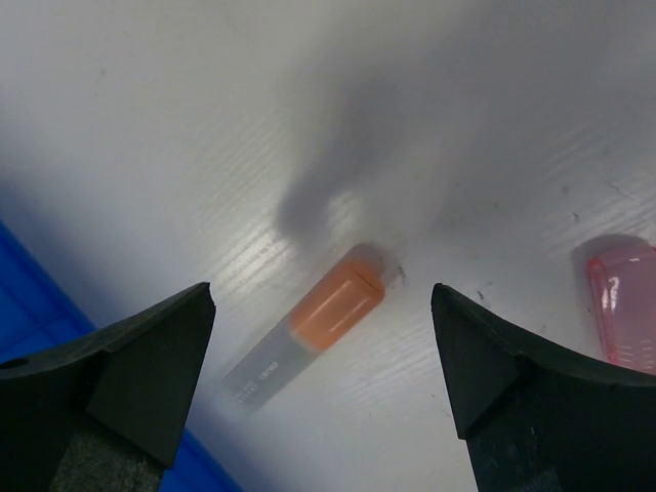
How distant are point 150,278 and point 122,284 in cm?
1.8

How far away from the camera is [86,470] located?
0.078 m

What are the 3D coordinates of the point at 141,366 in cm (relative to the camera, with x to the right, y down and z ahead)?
(-4.7, 3.0, 9.7)

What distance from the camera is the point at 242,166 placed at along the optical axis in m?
0.175

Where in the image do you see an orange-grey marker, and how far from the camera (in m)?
(309,339), 0.181 m

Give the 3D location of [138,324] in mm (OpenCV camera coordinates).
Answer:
(-50, 21, 101)

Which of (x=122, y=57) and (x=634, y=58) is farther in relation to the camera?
(x=122, y=57)

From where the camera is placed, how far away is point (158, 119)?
0.176 meters

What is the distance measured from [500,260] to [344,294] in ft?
0.218

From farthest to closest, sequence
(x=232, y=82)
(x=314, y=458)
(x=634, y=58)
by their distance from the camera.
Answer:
(x=314, y=458) > (x=232, y=82) > (x=634, y=58)

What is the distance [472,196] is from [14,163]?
21.8 centimetres

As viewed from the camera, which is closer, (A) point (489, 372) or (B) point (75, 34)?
(A) point (489, 372)

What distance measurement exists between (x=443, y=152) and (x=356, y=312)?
7.4 centimetres

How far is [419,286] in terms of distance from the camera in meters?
0.178

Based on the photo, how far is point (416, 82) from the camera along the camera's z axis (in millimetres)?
151

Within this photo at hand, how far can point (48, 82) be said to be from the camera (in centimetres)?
18.0

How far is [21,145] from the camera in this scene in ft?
0.634

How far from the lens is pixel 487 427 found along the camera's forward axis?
94mm
